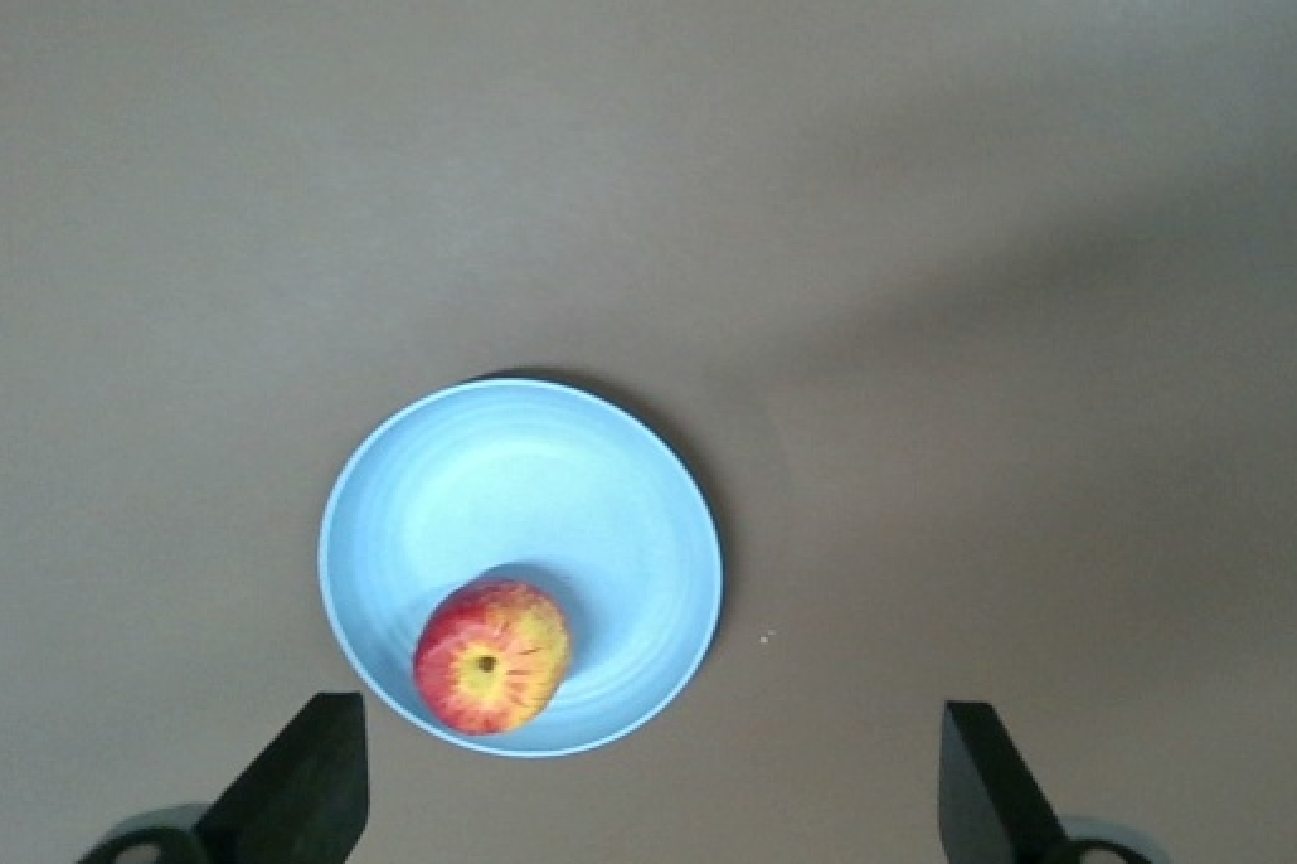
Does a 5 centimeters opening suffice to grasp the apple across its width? nope
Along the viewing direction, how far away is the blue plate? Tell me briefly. Roughly 49.3 centimeters.
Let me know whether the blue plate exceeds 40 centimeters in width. nope
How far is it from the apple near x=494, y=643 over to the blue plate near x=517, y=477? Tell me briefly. Looks like 8.4 centimeters.
